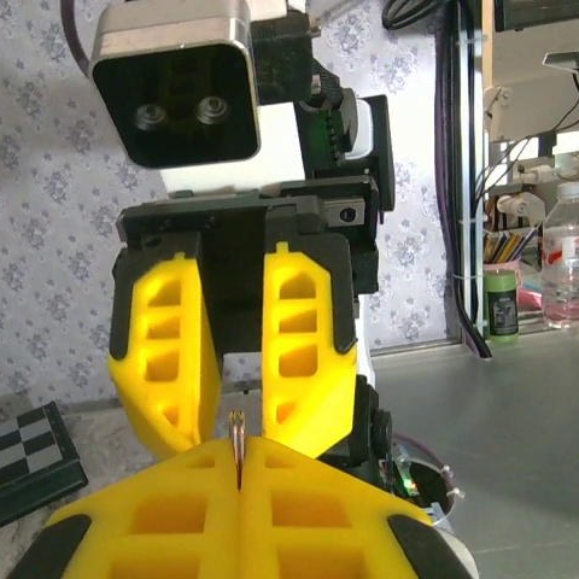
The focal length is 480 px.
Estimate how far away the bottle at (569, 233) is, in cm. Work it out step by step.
True span ≈ 22.4 cm
Endpoints: (566, 326), (571, 183)
Apparent span = sqrt((571 - 566)^2 + (326 - 183)^2) = 143 px
Depth = focal length * true span / apparent span = 480 * 22.4 / 143 = 75.2 cm
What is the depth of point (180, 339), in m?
0.136
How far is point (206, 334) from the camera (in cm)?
15.0
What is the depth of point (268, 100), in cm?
14.0
